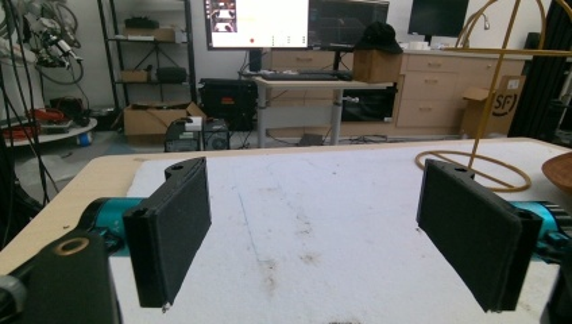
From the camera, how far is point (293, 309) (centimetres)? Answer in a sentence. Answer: The camera is 20.9 centimetres from point (293, 309).
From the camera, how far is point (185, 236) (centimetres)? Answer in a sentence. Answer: The camera is 8.1 centimetres from point (185, 236).
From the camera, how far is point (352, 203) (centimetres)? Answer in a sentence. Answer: The camera is 36.0 centimetres from point (352, 203).
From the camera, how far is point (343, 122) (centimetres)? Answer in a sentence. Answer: The camera is 292.3 centimetres from point (343, 122).
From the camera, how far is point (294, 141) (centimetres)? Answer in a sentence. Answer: The camera is 271.9 centimetres from point (294, 141).
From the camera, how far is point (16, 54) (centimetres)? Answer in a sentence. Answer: The camera is 194.5 centimetres from point (16, 54).
